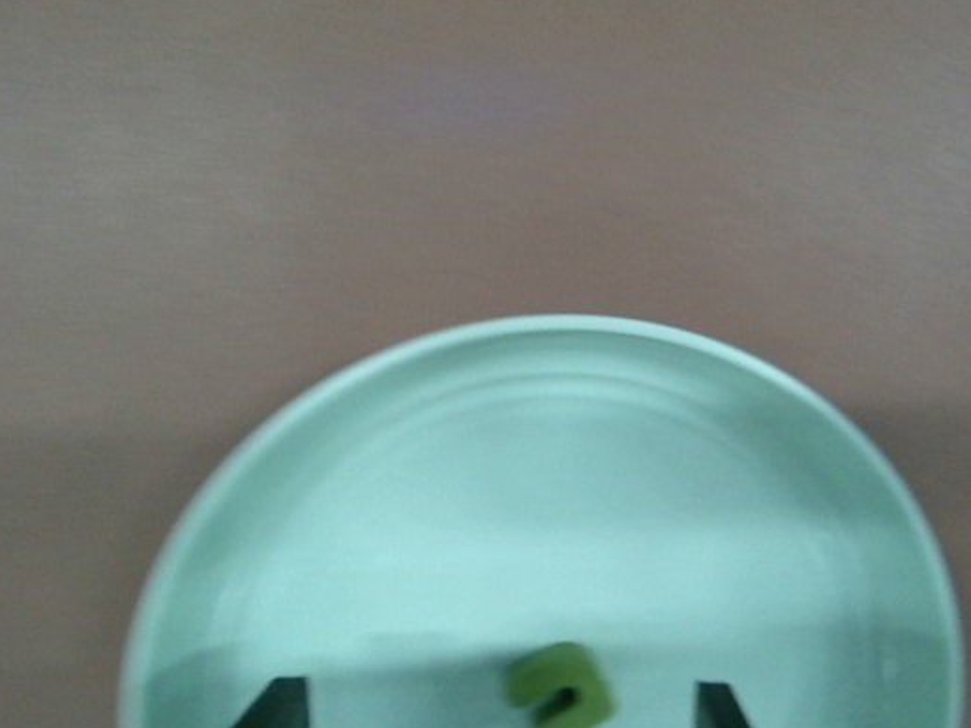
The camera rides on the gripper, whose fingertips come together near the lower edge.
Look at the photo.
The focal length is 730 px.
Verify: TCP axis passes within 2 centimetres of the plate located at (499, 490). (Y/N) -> N.
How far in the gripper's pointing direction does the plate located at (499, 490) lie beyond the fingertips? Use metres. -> 0.021 metres.
